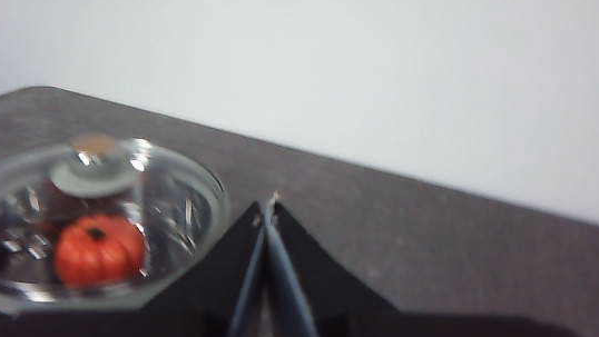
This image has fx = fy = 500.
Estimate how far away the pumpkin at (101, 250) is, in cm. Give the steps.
Physical span ~ 7.8 cm
Edge pixels: (55, 250), (144, 250)
Apparent span = 144 - 55 = 89 px
Depth = focal length * physical span / apparent span = 500 * 7.8 / 89 = 43.8 cm
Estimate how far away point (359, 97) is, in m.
0.844
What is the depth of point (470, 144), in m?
0.793
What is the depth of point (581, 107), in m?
0.708
